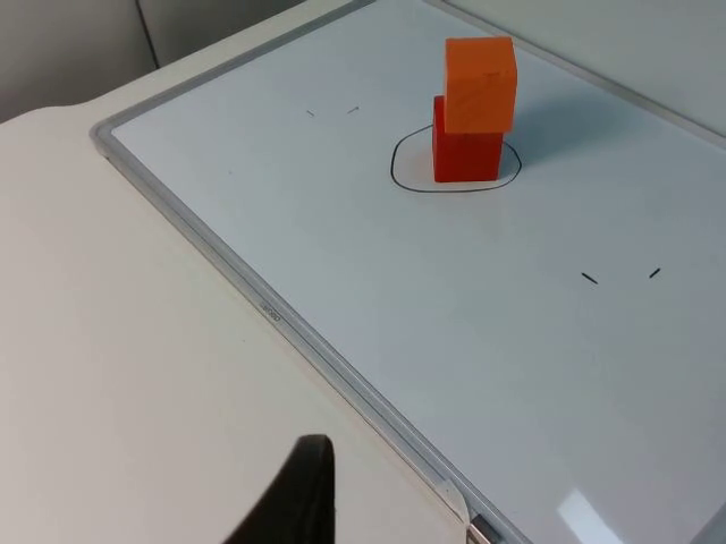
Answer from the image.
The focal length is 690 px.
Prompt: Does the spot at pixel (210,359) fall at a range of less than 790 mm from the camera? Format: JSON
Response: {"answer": true}

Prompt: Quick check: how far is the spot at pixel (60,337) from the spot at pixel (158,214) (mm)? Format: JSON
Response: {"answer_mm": 130}

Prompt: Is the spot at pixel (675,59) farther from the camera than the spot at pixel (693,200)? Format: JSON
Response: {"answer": true}

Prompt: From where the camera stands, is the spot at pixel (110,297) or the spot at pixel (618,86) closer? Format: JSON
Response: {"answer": "spot at pixel (110,297)"}

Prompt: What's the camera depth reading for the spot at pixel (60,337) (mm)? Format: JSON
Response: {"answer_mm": 498}

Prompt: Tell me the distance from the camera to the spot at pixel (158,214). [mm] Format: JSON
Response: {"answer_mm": 574}

